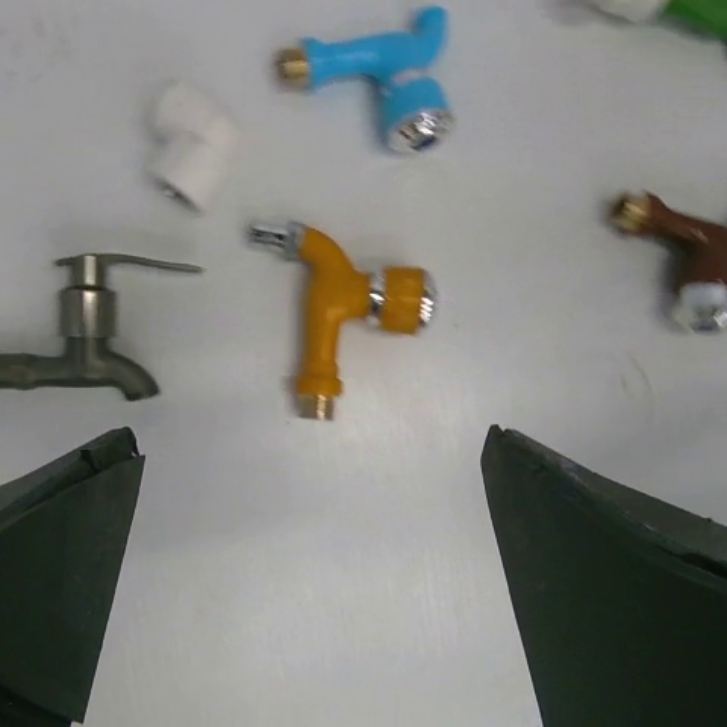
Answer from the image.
Since the white fitting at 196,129 won't move, the blue faucet at 394,59 must go to the left in the image to meet it.
direction to move the white fitting to reach the orange faucet at 394,296, left or right: right
the on-screen vertical direction for getting the white fitting to the orange faucet at 394,296 is down
The blue faucet at 394,59 is the target; the vertical direction the orange faucet at 394,296 needs to travel in the image is up.
